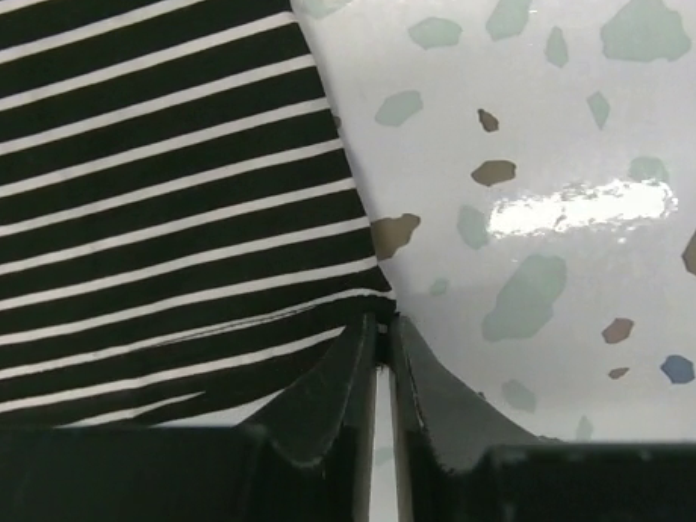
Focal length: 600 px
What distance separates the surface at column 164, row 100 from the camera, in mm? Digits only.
144

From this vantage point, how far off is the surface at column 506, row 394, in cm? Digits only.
16.0

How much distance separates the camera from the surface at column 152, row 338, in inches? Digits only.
6.5

